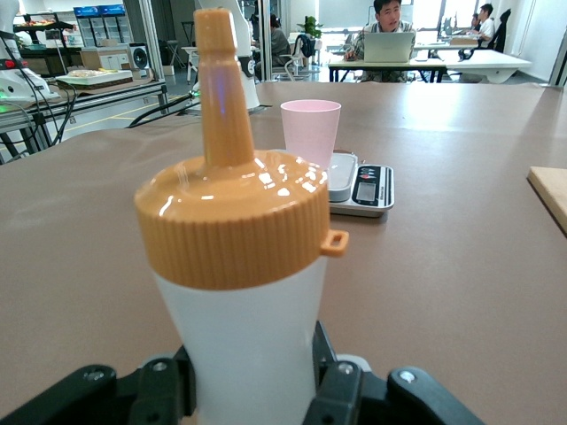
**Question:** What is the depth gap between the gripper fingertips and the scale @ <361, 189>, along the approach direction only, in cm?
**Answer:** 29.0 cm

**Question:** Relative to where the hand is now, is the scale @ <361, 189> left or right?
**Answer:** right

**Question:** What is the two-direction offset between the gripper axis and the bottle @ <239, 238>, in cm?
**Answer:** left by 0.2 cm, up by 6.2 cm

**Question:** Before grasping the orange cap, what lateral and vertical alignment move is needed, in cm?
**Answer:** left by 0.3 cm, up by 6.7 cm

**Question:** Lining up with the cup @ <310, 119> — what's the left/right and up/down move for the gripper, in cm?
**Answer:** right by 4.3 cm, up by 14.2 cm

**Question:** how far is the scale @ <361, 189> off the gripper line vertically in the hand cam
Give it in cm.
**Answer:** up by 5.8 cm

**Question:** With 40 cm more along my pointing direction, would I still be short of the cup @ <310, 119>?
**Answer:** no

